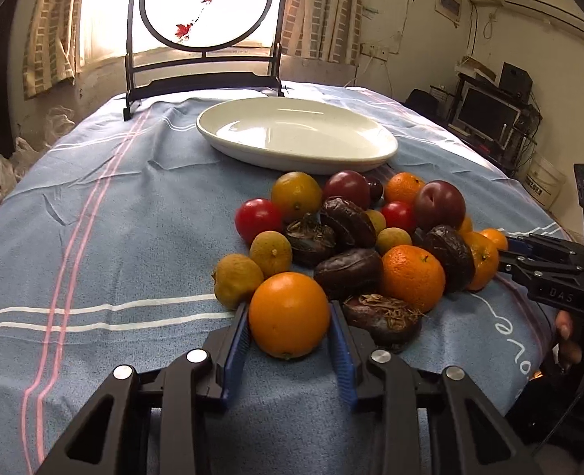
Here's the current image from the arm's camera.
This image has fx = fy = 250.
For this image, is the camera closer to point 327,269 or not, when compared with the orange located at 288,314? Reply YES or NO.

NO.

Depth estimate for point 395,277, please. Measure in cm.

Depth: 12.8 cm.

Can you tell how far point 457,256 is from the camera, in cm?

12.5 cm.

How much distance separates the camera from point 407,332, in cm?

Around 10.0 cm.

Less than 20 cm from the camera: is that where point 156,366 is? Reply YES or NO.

YES.

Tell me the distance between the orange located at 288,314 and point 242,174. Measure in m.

The distance is about 0.173 m.

